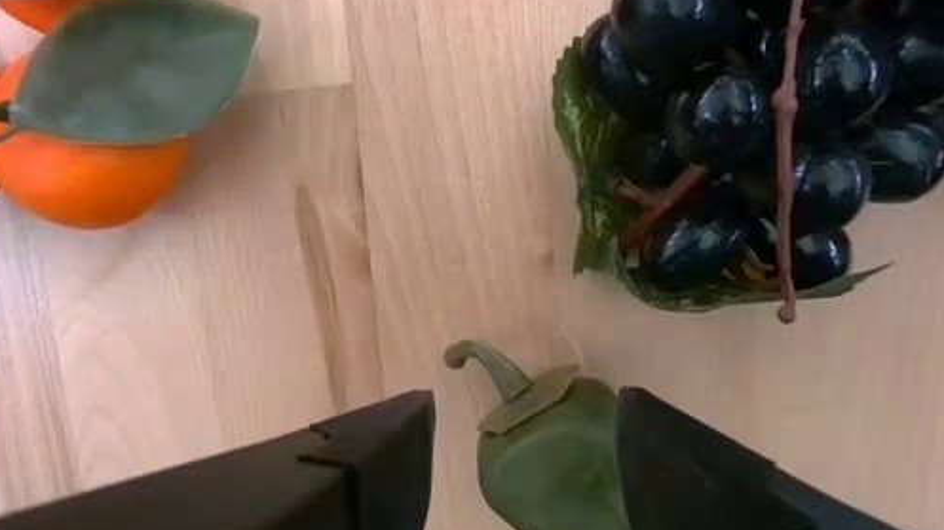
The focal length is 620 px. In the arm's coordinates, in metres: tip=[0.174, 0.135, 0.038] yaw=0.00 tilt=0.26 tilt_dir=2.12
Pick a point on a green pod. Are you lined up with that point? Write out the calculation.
Green pod: pixel (547, 479)
Spot straight below the gripper: (528, 374)
Offset right in the image ≈ 0.005 m
Offset up in the image ≈ -0.019 m
Image right, in the arm's axes = (cos(yaw), sin(yaw)) = (cos(0.00), sin(0.00)) = (1.000, 0.000)
Image up, in the arm's axes = (-sin(yaw), cos(yaw)) = (0.000, 1.000)
Move = offset right * image right + offset up * image up = 0.005 * (1.000, 0.000) + (-0.019) * (0.000, 1.000) = (0.005, -0.019) m
New position = tip + move = (0.174, 0.135) + (0.005, -0.019) = (0.179, 0.116) m
Distance to move = sqrt(0.005^2 + (-0.019)^2) = 0.01965 m
Lined up (within 0.02 m)? 0.01965 < 0.02, so yes
